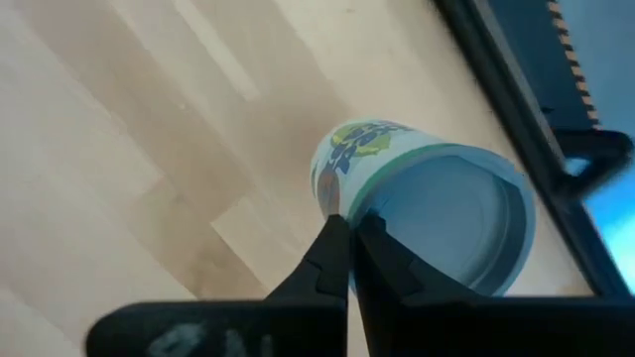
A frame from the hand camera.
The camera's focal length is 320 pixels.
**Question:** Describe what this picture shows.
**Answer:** A black gripper is at a pale cup-like container with a colourful printed side, over a light wooden surface with a dark-framed blue object at the right.

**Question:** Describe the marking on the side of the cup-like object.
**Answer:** A green and blue fruit-like design

**Question:** What depth does the camera see the spot at 432,117 at?
**Answer:** 0.261 m

**Question:** Compute the depth of the green-and-blue label seen at 369,145 in camera coordinates.
**Answer:** 0.118 m

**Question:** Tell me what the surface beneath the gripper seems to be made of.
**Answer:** It seems to be made of light-coloured wood.

**Question:** If I'm looking through this camera, how far away is the spot at 268,234?
**Answer:** 0.257 m

**Question:** Distance of the spot at 40,87 from the lens?
**Answer:** 0.215 m

